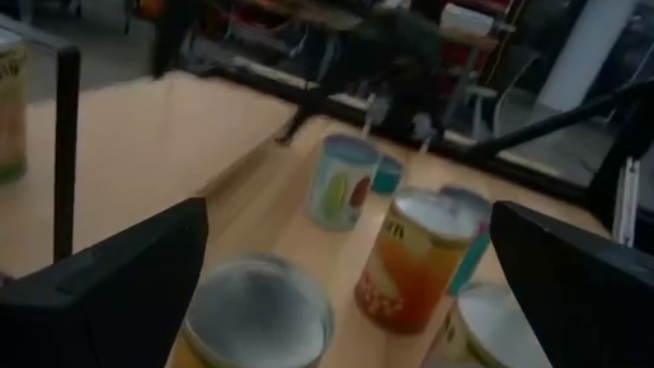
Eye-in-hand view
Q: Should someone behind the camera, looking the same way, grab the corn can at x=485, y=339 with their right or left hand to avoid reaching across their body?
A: right
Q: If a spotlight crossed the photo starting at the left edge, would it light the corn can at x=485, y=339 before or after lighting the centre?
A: after
